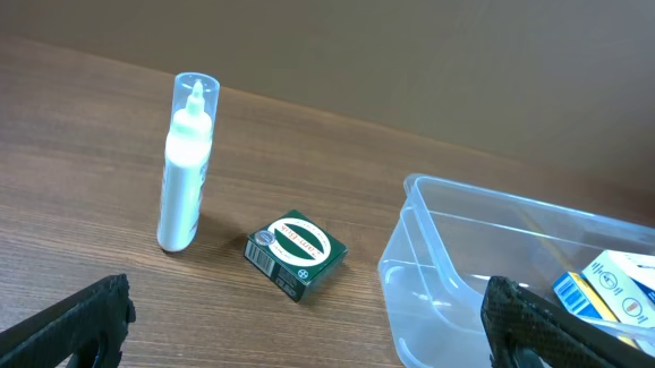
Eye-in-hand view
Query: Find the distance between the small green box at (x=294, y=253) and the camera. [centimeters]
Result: The depth is 29.7 cm.
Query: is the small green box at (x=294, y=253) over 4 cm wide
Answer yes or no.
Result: yes
